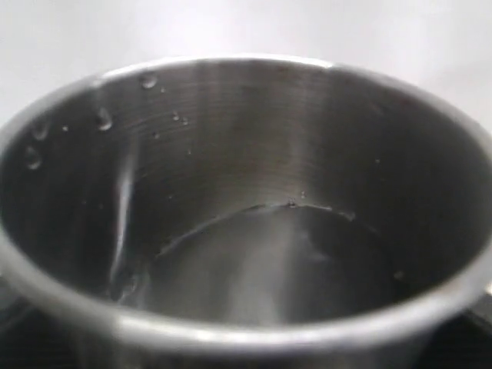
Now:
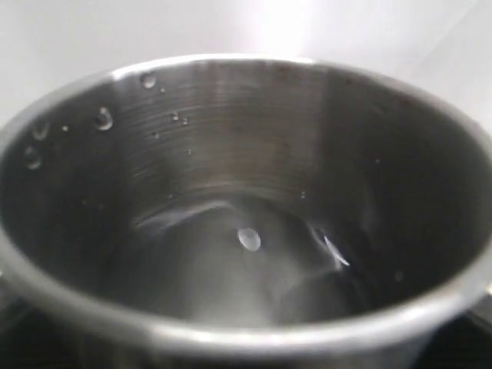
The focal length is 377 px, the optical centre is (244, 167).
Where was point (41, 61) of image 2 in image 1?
out of view
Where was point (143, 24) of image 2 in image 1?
out of view
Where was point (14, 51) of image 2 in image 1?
out of view
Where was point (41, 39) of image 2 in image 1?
out of view
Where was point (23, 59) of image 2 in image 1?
out of view
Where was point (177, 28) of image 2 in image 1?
out of view
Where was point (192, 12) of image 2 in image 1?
out of view
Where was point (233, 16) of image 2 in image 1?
out of view
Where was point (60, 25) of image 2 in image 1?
out of view
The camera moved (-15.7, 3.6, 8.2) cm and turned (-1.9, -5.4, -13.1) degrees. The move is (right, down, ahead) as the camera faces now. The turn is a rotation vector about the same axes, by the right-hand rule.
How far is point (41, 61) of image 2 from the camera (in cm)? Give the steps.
Match in image 1: out of view, so can't triangulate
Depth by eye: about 18.7 cm
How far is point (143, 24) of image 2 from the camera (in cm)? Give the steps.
Match in image 1: out of view, so can't triangulate
Depth by eye: about 18.4 cm
